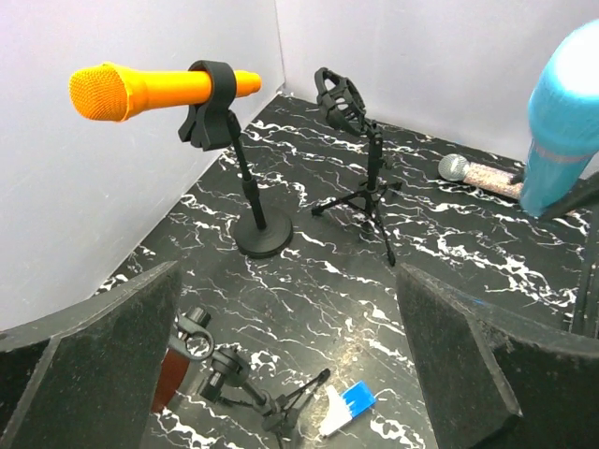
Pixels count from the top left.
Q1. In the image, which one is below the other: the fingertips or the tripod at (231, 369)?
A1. The tripod at (231, 369).

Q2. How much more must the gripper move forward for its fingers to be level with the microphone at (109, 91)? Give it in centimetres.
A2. ~20.2 centimetres.

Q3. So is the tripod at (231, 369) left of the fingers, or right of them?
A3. Left.

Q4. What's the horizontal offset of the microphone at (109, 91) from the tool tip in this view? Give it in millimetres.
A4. Left 153 millimetres.

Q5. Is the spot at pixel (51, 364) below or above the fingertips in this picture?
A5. Below.

